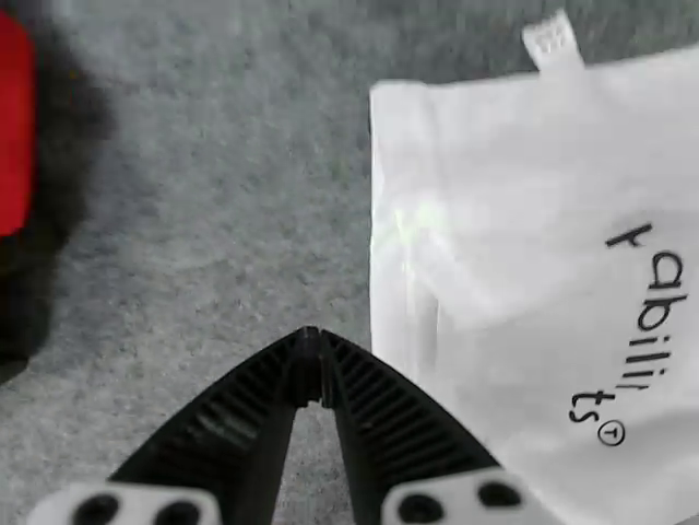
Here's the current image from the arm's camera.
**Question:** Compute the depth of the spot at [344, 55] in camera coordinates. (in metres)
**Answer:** approximately 0.159 metres

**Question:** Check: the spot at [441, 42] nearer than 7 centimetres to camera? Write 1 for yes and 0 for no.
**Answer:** 0

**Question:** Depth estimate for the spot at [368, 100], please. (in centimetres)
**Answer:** approximately 16.4 centimetres

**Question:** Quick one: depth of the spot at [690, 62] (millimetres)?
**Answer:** approximately 159 millimetres

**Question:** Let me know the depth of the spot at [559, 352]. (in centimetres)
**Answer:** approximately 19.1 centimetres

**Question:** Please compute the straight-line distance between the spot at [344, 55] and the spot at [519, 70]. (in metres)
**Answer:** approximately 0.056 metres

